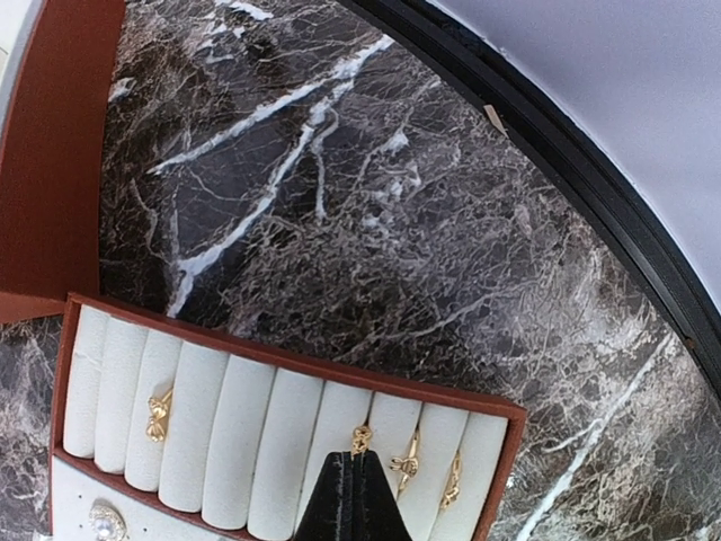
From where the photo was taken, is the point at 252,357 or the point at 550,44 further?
the point at 550,44

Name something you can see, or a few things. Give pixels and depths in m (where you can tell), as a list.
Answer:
- stud (107, 522): 0.096 m
- tray (283, 365): 0.105 m
- gold-toned ring (361, 437)

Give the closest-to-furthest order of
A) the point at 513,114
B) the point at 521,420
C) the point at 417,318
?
the point at 521,420, the point at 417,318, the point at 513,114

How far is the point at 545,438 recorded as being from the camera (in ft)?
0.394

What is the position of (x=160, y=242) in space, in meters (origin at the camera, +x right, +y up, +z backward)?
(-0.073, 0.011, -0.137)

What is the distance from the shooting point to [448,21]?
0.195 meters

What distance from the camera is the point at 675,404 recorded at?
118mm

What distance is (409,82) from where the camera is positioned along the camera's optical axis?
14.3 cm

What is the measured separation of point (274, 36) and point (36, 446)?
0.220 meters

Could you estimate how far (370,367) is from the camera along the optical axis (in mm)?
127

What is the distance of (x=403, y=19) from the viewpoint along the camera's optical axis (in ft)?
0.553

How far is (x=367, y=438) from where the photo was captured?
4.06 inches

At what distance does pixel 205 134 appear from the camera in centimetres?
14.3

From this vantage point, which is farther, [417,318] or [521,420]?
[417,318]

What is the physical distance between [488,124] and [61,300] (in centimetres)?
17.3

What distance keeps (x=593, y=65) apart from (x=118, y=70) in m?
0.242

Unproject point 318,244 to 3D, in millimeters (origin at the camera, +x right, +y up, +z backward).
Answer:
(-11, 10, -134)

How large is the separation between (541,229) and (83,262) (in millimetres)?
175
